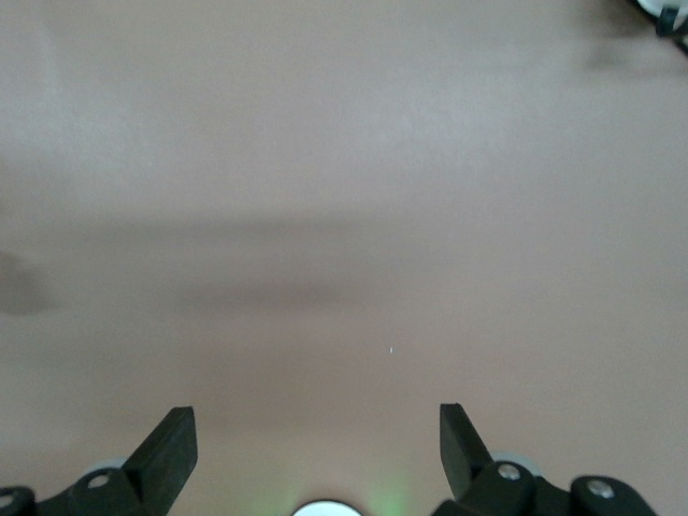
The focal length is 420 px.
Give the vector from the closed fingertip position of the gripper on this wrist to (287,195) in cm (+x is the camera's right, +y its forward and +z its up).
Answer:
(-7.3, 42.3, 15.1)

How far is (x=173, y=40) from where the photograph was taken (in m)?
0.547

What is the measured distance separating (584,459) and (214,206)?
691 mm

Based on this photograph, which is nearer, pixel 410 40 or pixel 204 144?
pixel 410 40

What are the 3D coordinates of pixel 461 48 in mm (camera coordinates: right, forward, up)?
(147, 527, 269)

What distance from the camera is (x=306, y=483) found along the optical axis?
0.697m

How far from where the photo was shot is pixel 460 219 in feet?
1.901

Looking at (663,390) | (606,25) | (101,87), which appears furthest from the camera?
(663,390)

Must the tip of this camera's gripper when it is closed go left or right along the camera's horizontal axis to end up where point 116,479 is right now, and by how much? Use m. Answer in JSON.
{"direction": "left", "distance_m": 0.048}

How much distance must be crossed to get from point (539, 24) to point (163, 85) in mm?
494

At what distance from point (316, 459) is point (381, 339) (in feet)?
0.789

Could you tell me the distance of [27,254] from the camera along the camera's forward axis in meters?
0.631

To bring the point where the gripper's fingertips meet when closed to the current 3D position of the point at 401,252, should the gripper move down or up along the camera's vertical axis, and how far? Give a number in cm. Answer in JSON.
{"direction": "up", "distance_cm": 7.1}

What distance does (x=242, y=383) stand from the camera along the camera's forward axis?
2.165ft

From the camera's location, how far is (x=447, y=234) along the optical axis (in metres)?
0.585

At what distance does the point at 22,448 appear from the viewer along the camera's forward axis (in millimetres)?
717

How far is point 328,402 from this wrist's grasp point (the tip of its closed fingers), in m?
0.522

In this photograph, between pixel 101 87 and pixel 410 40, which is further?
pixel 101 87

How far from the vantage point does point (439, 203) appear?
576 mm

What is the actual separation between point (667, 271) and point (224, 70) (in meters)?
0.668

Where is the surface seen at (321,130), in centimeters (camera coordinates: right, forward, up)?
(-3.4, 56.3, 17.5)

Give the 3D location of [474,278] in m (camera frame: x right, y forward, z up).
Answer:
(0.184, 0.597, -0.028)

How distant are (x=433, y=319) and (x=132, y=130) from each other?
0.507m

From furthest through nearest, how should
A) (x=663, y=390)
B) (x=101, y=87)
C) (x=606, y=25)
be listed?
(x=663, y=390)
(x=101, y=87)
(x=606, y=25)

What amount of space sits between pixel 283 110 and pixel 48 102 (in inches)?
13.07

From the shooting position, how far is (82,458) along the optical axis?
71.4 cm

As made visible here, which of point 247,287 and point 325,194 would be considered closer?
point 325,194
